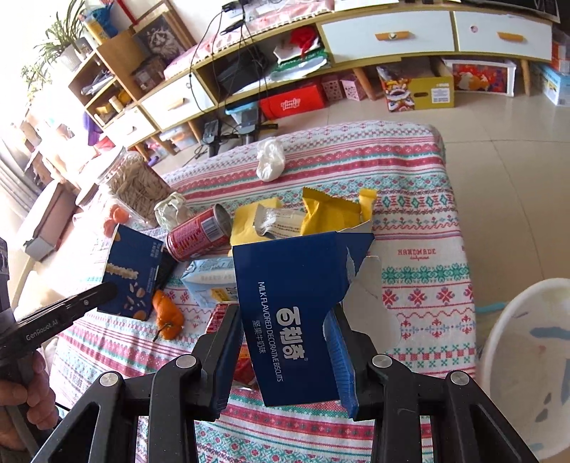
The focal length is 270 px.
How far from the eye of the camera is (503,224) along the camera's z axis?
19.94 inches

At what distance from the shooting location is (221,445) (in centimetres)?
20.4

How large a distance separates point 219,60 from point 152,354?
3.698 feet

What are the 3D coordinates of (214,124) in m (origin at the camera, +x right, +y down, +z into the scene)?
(-0.329, -0.526, 1.097)

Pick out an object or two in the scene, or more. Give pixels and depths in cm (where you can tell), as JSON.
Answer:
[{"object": "white bin", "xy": [527, 356]}, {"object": "torn blue biscuit box", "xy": [295, 306], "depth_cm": 9.6}]

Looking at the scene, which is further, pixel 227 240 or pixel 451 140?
pixel 451 140

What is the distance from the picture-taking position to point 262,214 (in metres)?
0.296

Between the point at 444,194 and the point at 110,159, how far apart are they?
49.7 centimetres

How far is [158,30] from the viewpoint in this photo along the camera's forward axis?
0.920 meters

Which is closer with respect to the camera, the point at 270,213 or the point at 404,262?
the point at 404,262

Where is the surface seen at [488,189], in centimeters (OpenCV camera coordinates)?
(56.1, -14.2, 57.1)

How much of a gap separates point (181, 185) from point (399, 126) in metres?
0.405

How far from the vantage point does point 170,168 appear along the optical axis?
53.05 inches

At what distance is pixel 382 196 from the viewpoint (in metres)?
0.298

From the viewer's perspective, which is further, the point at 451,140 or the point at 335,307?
the point at 451,140

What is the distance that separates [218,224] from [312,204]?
0.126m

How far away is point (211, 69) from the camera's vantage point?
3.119ft

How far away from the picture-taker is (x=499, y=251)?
0.483 m
